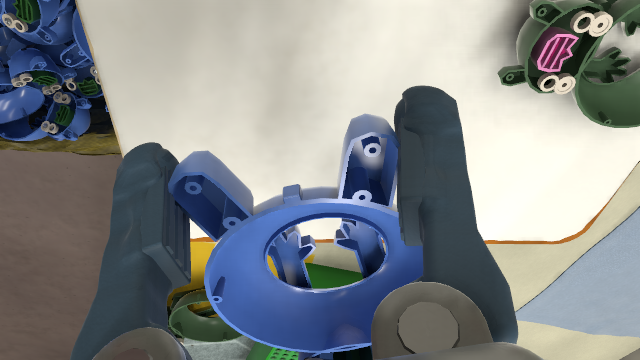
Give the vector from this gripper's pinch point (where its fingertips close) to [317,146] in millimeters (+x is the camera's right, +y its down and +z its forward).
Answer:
(8, -12, 149)

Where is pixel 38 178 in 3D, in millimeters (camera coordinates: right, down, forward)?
(-805, -4, 1183)

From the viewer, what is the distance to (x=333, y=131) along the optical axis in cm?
26.4

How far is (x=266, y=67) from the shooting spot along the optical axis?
0.762 feet

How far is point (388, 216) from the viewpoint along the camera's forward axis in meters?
0.14

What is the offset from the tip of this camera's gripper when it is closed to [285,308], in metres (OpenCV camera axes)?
(-0.005, 0.063, 0.048)

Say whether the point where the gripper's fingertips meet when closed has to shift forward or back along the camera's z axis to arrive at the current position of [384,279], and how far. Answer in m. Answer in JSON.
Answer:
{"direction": "forward", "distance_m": 0.046}

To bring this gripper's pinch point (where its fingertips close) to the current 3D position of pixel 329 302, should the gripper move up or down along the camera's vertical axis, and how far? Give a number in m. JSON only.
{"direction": "down", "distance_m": 0.062}

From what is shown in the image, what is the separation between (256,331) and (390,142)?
0.308 feet

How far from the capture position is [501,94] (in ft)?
0.83

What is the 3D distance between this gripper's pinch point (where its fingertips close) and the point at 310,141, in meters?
0.15

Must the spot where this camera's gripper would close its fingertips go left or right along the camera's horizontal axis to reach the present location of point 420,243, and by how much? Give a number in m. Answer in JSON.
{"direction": "right", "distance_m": 0.033}

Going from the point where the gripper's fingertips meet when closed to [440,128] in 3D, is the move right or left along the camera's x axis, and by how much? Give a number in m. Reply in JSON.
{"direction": "right", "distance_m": 0.039}

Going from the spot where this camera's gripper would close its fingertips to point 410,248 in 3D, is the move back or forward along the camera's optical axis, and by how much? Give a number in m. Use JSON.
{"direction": "forward", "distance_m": 0.030}

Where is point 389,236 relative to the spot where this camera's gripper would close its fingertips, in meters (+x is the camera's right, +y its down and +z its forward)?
(0.036, 0.031, 0.032)

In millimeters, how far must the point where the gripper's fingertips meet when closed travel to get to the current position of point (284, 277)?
77

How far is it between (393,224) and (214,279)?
0.07m

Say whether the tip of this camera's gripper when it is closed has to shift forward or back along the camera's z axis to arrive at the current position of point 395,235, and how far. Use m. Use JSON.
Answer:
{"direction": "forward", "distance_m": 0.031}

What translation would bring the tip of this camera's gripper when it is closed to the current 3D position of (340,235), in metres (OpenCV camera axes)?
(0.017, 0.031, 0.038)

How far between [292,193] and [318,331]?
0.273 feet
